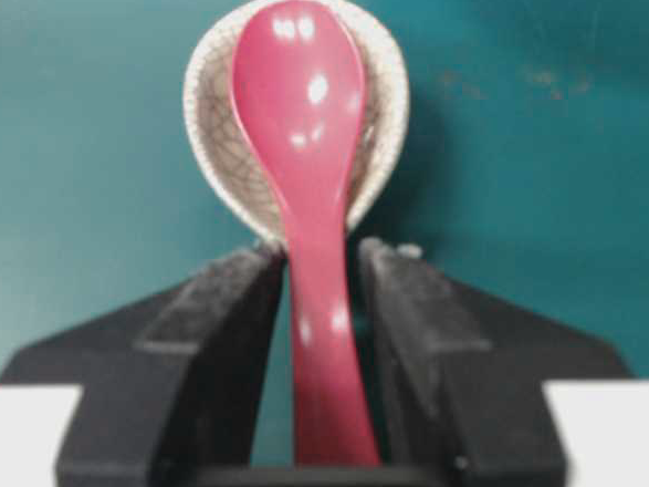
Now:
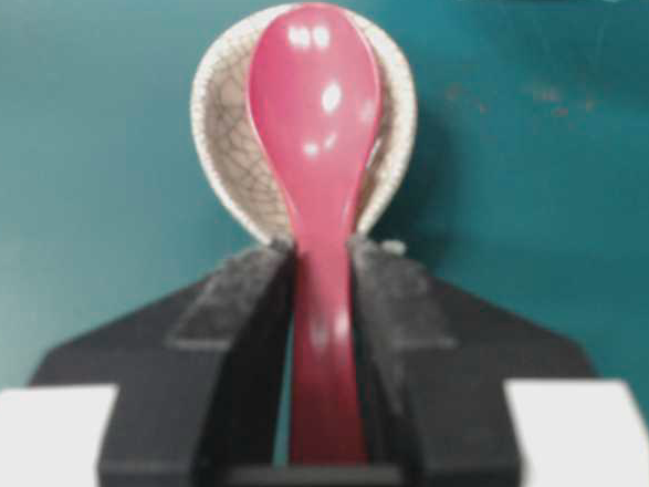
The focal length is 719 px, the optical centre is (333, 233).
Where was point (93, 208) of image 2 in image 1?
[89, 203]
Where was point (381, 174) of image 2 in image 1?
[375, 160]
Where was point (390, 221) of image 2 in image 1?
[382, 212]
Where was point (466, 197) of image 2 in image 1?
[461, 182]
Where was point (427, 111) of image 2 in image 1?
[420, 96]
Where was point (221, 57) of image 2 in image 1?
[213, 48]
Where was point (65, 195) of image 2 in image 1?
[61, 190]
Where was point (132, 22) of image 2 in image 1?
[124, 17]
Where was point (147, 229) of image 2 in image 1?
[143, 222]
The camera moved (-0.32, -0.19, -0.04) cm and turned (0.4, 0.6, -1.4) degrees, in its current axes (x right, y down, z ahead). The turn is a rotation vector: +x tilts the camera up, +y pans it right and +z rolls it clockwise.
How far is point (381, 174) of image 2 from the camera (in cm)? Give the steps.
Match in image 1: (375, 160)
Lens distortion: small
With the camera's turn undone = (375, 160) rotated by (-0.4, -0.6, 1.4) degrees = (369, 166)
Disparity in x = 369 - 381 = -12 px
Pixels from centre = 369 - 333 = 36 px
Depth = (focal length * move right - pixels from centre * move ahead) / disparity = (719 * (-0.32) - 36 * (-0.04)) / (-12) = (-230.08 - (-1.44)) / (-12) = -228.64 / (-12) = 19.1 cm
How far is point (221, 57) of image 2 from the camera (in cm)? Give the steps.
Match in image 1: (213, 48)
Lens distortion: small
With the camera's turn undone = (213, 48) rotated by (-0.4, -0.6, 1.4) degrees = (210, 50)
Disparity in x = 210 - 221 = -11 px
Pixels from centre = 210 - 333 = -123 px
Depth = (focal length * move right - pixels from centre * move ahead) / disparity = (719 * (-0.32) - (-123) * (-0.04)) / (-11) = (-230.08 - 4.92) / (-11) = -235 / (-11) = 21.4 cm
